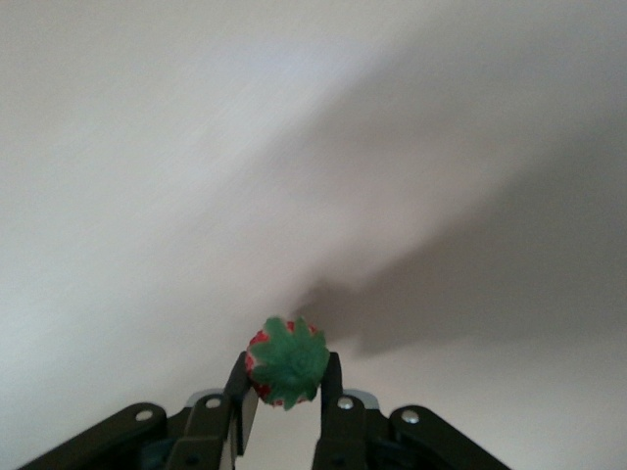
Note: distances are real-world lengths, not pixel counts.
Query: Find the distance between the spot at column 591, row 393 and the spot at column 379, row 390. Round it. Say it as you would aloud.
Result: Ten centimetres.
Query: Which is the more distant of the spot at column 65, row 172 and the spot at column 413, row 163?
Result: The spot at column 65, row 172.
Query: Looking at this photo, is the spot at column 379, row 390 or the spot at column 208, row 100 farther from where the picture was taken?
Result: The spot at column 379, row 390.
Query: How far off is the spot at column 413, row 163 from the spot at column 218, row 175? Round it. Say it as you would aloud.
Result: Eight centimetres.
